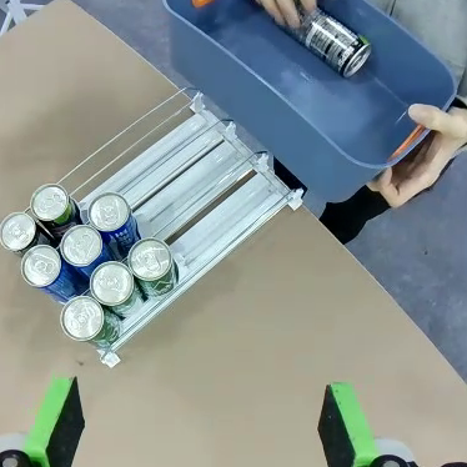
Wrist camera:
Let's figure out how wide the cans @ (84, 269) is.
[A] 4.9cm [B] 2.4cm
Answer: A
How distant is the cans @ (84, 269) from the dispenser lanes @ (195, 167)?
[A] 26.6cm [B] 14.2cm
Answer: A
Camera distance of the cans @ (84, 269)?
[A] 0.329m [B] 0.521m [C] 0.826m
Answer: B
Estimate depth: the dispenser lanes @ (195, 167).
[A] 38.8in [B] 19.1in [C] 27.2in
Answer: C
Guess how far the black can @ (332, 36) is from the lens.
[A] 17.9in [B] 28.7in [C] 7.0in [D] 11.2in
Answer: A
